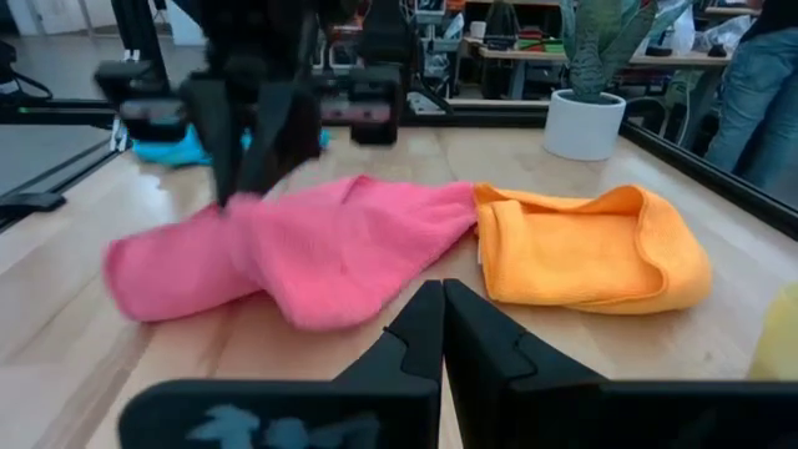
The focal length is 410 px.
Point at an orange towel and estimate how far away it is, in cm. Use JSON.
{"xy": [586, 250], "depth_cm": 30.2}
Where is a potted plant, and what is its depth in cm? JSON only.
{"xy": [592, 76], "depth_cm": 51.3}
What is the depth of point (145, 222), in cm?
37.2
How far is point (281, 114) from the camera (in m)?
0.238
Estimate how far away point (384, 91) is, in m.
0.264
